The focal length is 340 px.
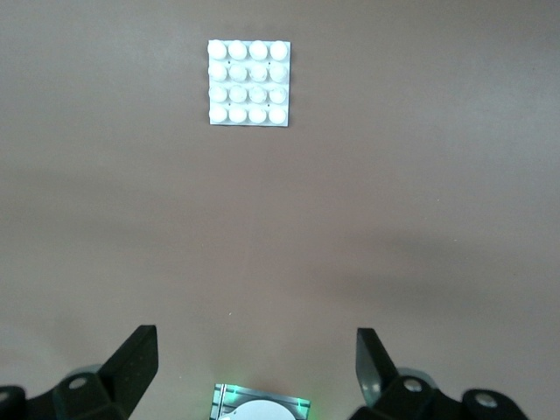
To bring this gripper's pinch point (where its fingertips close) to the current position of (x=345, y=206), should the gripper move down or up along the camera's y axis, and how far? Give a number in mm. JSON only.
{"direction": "up", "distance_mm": 67}

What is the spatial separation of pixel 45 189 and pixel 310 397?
2.074 ft

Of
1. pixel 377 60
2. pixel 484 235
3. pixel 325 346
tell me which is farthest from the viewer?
pixel 325 346

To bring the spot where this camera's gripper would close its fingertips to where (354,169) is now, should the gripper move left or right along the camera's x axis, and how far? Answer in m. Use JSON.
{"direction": "right", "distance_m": 0.131}

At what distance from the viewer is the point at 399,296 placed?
0.61 meters

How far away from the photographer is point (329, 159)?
56.1 centimetres

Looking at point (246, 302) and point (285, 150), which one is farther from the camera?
point (246, 302)

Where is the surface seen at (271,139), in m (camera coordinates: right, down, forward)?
(-0.017, -0.118, 0.559)

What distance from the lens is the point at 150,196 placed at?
1.938ft

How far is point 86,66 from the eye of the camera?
0.55 m

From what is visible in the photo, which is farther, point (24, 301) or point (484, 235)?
point (24, 301)

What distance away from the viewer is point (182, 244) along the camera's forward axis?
23.93 inches

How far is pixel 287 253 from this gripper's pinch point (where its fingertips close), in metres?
0.44

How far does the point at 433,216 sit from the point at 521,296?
0.22 meters

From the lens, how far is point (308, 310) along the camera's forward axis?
24.60 inches

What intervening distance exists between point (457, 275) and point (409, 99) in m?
0.32

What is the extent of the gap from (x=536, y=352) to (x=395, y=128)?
0.49m

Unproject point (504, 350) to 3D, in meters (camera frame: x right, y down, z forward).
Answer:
(0.413, 0.259, 0.623)

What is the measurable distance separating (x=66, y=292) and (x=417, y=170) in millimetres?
679

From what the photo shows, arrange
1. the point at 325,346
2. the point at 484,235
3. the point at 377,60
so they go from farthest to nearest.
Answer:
the point at 325,346 → the point at 484,235 → the point at 377,60

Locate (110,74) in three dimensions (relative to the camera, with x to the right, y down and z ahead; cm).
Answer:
(-28.0, -22.3, 54.7)

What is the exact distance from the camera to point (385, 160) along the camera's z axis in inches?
21.89

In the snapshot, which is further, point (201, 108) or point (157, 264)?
point (157, 264)

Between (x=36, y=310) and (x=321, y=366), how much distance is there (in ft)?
1.86

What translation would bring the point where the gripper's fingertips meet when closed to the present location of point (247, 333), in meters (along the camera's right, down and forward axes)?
(-0.056, 0.173, 0.479)

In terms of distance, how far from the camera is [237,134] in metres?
0.56

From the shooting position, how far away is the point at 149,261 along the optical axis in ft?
2.03
